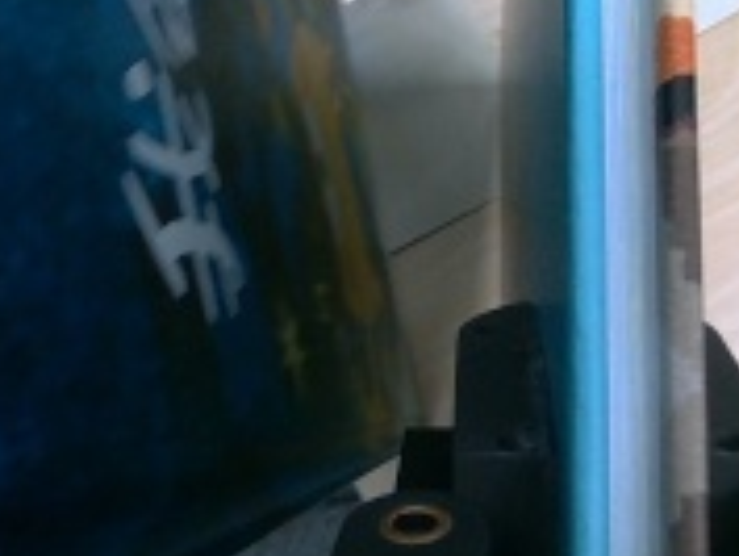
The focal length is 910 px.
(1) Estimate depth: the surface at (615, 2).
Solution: 7.4 cm
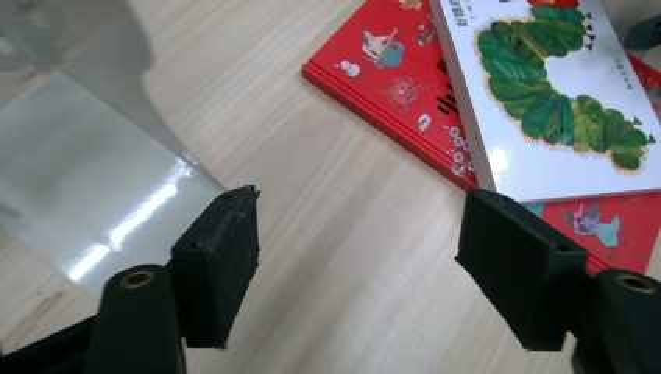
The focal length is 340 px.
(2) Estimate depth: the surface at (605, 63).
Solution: 23.0 cm
